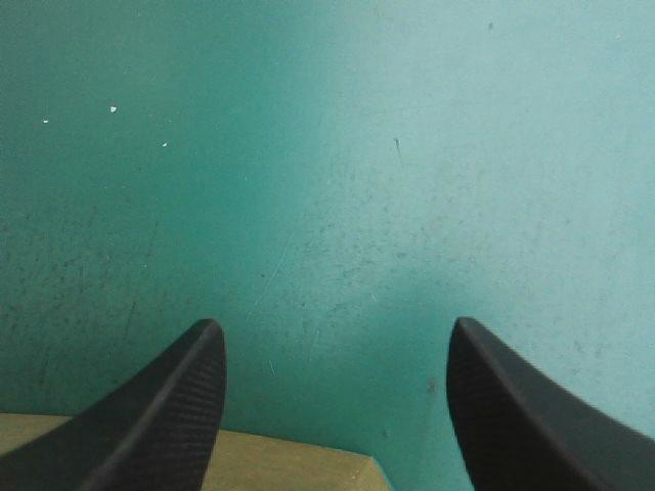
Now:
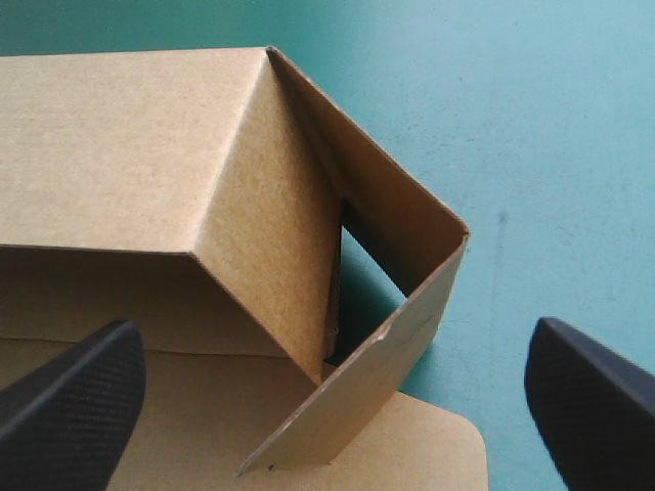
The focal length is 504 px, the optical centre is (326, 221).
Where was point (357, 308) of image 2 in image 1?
out of view
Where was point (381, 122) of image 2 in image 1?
[285, 218]
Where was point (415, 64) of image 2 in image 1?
[335, 111]
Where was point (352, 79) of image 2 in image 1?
[249, 137]
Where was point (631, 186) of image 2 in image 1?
[610, 349]
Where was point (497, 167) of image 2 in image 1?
[433, 304]
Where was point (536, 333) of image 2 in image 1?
on the gripper
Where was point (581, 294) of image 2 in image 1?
out of view
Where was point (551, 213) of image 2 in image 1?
hidden
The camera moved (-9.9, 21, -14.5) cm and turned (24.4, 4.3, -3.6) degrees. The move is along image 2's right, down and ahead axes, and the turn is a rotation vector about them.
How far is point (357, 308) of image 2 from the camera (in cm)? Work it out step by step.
In image 1: out of view, so can't triangulate
Depth ≈ 34.7 cm
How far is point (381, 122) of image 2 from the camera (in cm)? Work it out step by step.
In image 1: (285, 218)
Lens distortion: small
Without the rotation = (285, 218) rotated by (-24.4, -4.3, 3.6) degrees = (233, 443)
Disparity in y = 443 - 122 = 321 px
Pixels from centre = 443 - 221 = 222 px
Depth = (focal length × move down - pixels from centre × move ahead) / disparity = (504 × 21 - 222 × (-14.5)) / 321 = (10584 - (-3219)) / 321 = 13803 / 321 = 43.0 cm
